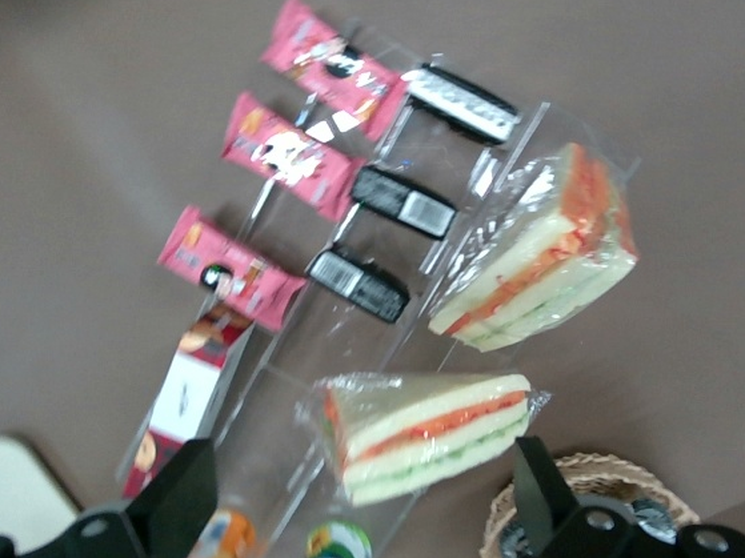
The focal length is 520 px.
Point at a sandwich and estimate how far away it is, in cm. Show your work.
Location: (409, 432)
Edges: (427, 376), (429, 484)
Size in pixels = sqrt((429 - 427)^2 + (484 - 376)^2) = 108 px
True size: about 6.7 cm
Depth = focal length * true size / size in pixels = 520 * 6.7 / 108 = 32.3 cm
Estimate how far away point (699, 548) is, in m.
0.09
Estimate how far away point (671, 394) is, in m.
0.52
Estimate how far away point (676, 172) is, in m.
0.48
